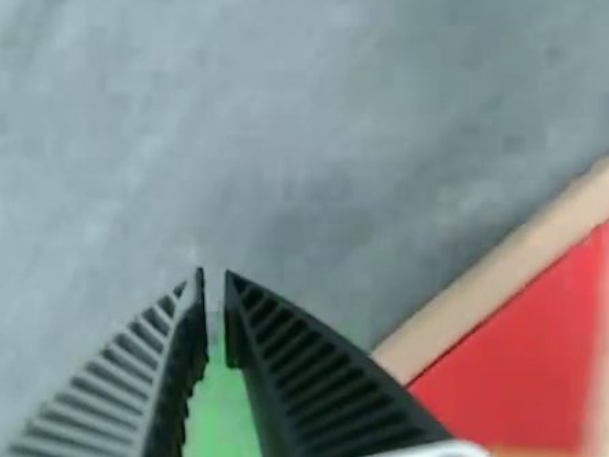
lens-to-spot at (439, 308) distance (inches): 6.7
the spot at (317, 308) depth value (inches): 6.8
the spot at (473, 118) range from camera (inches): 7.1
